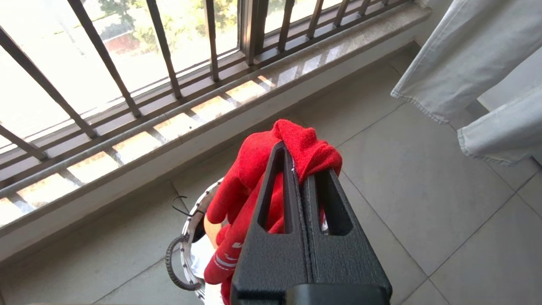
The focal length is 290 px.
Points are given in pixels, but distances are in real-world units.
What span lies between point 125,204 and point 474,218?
1.419 m

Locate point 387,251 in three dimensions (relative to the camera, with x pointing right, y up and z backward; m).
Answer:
(0.456, -0.385, -1.121)

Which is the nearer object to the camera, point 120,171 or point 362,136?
point 120,171

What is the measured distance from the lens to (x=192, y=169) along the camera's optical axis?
1180 millimetres

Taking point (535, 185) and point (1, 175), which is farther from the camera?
point (535, 185)

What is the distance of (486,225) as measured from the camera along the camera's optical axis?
1.207 m

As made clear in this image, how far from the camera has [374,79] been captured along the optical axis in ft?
4.718

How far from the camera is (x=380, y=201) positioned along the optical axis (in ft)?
3.902

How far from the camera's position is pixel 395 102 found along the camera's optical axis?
1.403 meters

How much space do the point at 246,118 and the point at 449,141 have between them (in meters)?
0.948

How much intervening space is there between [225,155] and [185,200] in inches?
9.60

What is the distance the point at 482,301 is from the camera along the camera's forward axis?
1.088 metres

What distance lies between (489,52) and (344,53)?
57.5cm

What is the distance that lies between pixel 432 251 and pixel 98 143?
4.124ft

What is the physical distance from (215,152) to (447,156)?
1038 mm

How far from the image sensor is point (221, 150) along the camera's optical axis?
1.227 m

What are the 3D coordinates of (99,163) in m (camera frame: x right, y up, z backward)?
(-0.517, -0.032, -0.867)

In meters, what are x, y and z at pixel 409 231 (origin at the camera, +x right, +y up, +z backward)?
(0.558, -0.319, -1.158)

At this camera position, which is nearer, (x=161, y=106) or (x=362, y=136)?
(x=161, y=106)

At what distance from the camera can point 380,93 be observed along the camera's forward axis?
1.411m

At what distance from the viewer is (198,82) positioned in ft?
3.208
